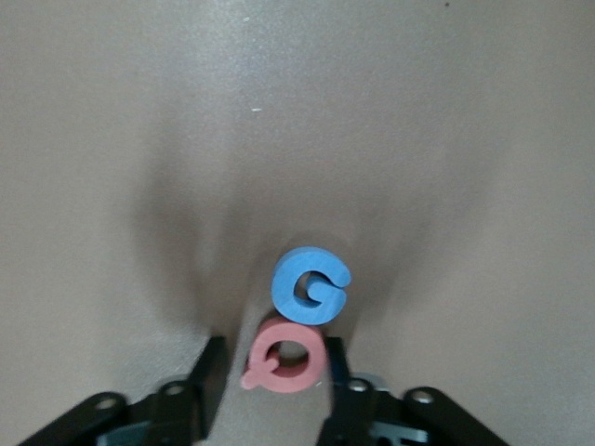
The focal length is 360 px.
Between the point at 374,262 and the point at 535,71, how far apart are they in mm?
100

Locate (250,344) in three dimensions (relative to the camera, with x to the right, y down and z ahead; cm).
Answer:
(-2.2, 5.3, 15.8)

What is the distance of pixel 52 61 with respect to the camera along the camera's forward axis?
0.129 meters

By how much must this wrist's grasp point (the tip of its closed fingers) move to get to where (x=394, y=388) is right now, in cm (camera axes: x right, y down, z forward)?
(5.6, 1.8, 0.5)

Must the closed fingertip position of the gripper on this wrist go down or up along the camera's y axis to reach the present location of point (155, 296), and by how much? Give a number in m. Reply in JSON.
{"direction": "up", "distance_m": 0.029}

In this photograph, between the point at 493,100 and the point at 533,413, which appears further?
the point at 533,413

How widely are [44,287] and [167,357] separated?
0.058m

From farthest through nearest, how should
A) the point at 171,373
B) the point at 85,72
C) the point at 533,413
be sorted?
the point at 533,413 → the point at 171,373 → the point at 85,72

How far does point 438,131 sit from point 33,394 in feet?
0.673

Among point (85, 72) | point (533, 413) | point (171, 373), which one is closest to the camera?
point (85, 72)

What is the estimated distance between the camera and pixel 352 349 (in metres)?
0.162

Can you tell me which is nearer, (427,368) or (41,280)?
(41,280)

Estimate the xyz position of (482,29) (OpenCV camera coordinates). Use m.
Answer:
(0.071, -0.076, 0.138)

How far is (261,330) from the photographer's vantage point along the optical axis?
152 mm

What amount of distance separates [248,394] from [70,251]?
98mm

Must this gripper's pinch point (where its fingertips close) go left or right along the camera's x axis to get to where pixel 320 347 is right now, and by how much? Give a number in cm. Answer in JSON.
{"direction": "right", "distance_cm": 2.0}

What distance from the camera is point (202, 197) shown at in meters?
0.143

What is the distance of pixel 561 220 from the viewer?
157mm

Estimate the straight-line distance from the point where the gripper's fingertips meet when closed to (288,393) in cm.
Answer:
1.9

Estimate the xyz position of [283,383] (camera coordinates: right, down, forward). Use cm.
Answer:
(-0.7, 6.8, 15.4)

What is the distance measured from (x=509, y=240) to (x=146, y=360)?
0.167 meters

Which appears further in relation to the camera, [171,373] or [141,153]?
[171,373]

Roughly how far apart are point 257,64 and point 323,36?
2.7 cm

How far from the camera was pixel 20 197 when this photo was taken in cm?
13.8

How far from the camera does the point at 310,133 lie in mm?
141

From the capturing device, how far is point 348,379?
0.119 metres

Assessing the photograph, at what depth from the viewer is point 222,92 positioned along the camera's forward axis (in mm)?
135
